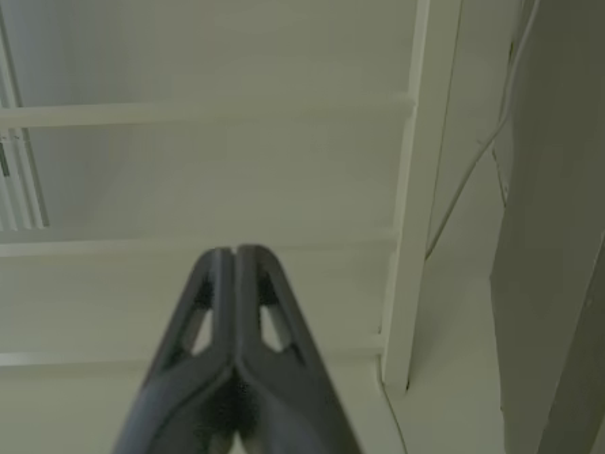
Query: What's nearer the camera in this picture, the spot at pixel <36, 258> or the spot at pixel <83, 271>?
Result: the spot at pixel <36, 258>
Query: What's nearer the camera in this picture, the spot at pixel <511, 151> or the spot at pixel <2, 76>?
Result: the spot at pixel <2, 76>
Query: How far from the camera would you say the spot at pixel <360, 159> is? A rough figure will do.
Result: 1.04 m
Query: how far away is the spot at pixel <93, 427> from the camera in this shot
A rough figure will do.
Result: 0.99 m
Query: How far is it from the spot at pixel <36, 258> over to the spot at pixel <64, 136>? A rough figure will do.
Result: 0.20 m
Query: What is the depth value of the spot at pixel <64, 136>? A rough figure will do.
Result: 0.95 m
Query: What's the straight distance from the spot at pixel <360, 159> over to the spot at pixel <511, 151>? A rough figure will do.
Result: 0.21 m
